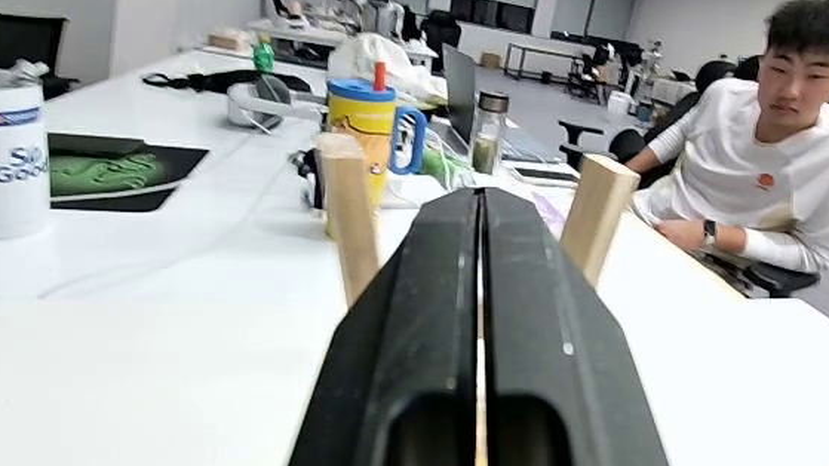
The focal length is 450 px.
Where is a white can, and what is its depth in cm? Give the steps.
Pixel: (17, 129)
Edge pixels: (20, 77), (20, 235)
Size in the image = 235 − 77 = 158 px
Physical size ≈ 16.6 cm
Depth = focal length × physical size / size in the image = 450 × 16.6 / 158 = 47.3 cm
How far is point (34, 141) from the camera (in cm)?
47.5
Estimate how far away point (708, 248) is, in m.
1.081
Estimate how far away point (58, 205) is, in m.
0.549
